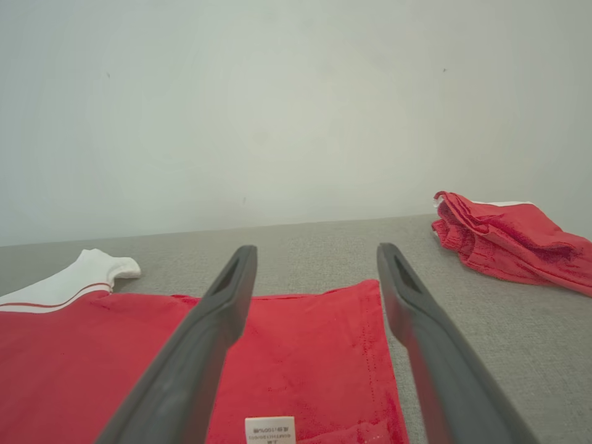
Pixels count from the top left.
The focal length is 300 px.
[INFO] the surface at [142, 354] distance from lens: 24 cm
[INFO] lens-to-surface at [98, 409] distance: 21 cm
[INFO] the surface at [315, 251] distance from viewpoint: 37 cm
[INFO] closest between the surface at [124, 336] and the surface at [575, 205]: The surface at [124, 336]
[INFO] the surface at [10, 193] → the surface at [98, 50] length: 36 cm
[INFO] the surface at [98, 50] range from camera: 56 cm
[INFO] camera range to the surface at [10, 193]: 67 cm
